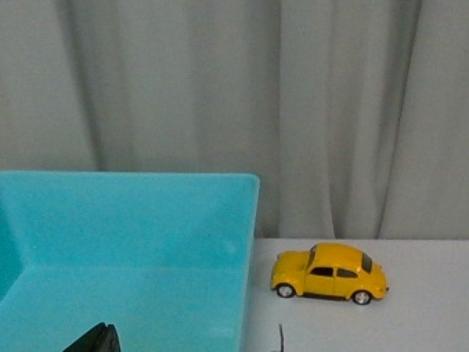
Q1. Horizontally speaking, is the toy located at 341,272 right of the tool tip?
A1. yes

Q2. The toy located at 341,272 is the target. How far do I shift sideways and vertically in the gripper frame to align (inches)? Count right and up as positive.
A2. (1.7, -8.7)

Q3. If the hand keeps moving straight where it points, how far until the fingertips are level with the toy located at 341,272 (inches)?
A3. 12.5

